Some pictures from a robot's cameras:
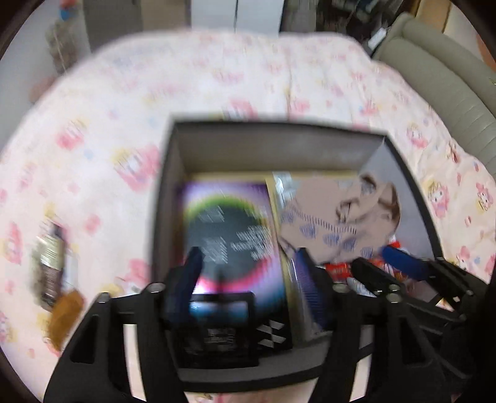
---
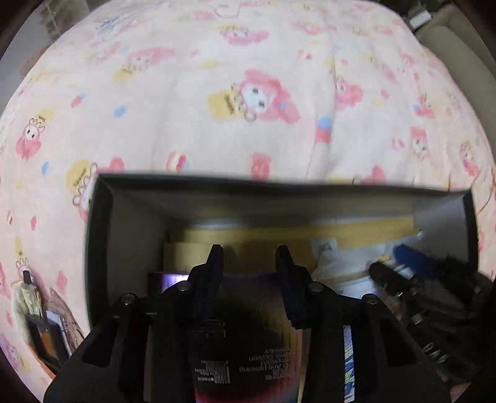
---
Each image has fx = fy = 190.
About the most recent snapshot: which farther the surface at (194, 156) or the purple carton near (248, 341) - The surface at (194, 156)
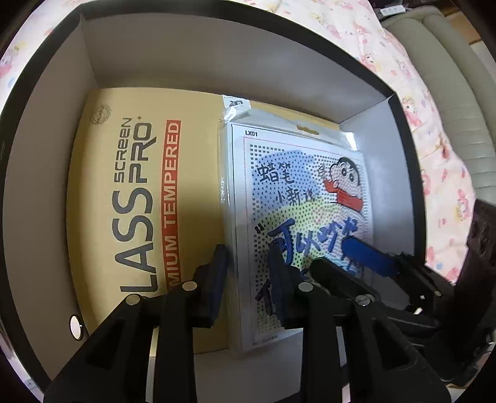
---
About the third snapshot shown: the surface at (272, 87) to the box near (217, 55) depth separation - 0.037 meters
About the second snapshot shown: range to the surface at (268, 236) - 0.135 meters
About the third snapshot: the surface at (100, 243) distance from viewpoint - 0.086 meters
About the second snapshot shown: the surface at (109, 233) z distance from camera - 0.067 meters
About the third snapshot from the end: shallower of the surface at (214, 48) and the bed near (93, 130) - The bed near (93, 130)
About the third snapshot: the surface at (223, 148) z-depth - 0.105 meters
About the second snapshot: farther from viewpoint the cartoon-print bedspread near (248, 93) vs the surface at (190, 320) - The cartoon-print bedspread near (248, 93)
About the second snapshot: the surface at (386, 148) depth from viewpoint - 0.183 meters
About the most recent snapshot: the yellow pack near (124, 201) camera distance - 0.095 meters
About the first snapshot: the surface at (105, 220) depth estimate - 0.220 meters
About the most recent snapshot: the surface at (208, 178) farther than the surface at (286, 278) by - 0.031 meters
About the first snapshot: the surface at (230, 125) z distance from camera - 0.194 meters
